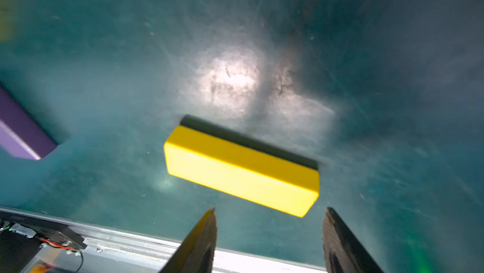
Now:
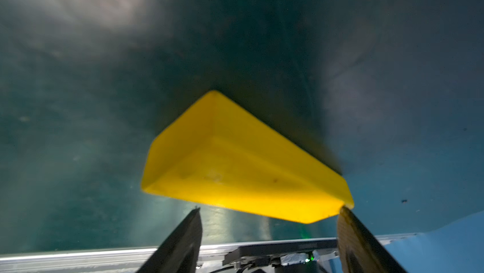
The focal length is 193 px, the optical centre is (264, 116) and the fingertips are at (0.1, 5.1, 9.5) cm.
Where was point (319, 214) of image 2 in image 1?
[304, 205]
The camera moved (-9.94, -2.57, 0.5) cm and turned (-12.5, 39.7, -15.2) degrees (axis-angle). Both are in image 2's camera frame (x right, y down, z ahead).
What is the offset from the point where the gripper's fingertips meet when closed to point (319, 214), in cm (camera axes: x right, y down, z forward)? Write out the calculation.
In image 1: (304, 205)
Lens distortion: small
Corrected for the turn = (304, 205) rotated by (12.5, -39.7, 15.2) degrees = (142, 154)
Shift in x = 142 - 319 = -177 px
Pixels from centre = 142 - 264 = -122 px
Depth = (focal length * move right - pixels from centre * move ahead) / shift = (193 * (-9.94) - (-122) * 0.5) / (-177) = (-1918.42 - (-61)) / (-177) = -1857.42 / (-177) = 10.5 cm
Right of the camera ≈ 3.0 cm
Down from the camera ≈ 4.9 cm
Offset = (right, down, depth) - fingertips = (3.0, 4.9, 10.5) - (0.1, 5.1, 9.5) = (2.9, -0.2, 1.0) cm
Is that point where the fingertips would close? maybe
